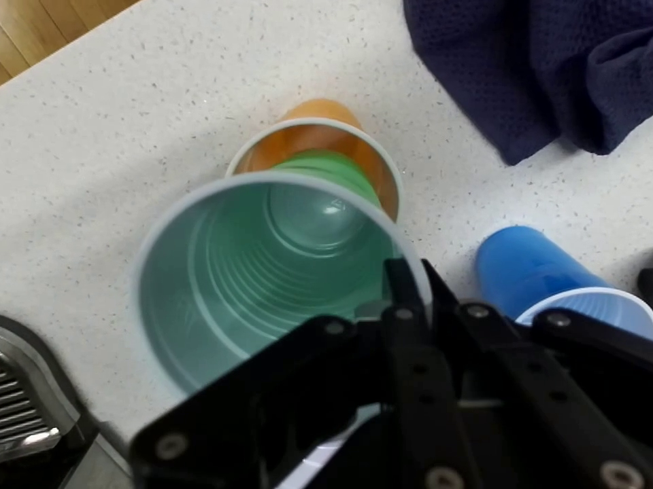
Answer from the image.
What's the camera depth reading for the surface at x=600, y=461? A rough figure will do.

Roughly 7 cm

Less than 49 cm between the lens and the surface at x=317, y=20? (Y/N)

Y

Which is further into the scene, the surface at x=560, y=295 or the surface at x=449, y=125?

The surface at x=449, y=125

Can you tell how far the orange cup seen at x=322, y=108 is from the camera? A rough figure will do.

Roughly 33 cm

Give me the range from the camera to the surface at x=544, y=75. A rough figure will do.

Roughly 30 cm

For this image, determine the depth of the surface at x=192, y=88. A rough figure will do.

Roughly 34 cm

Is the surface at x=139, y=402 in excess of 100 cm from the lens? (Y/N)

N

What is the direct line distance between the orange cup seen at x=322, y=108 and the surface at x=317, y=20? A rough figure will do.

Roughly 5 cm

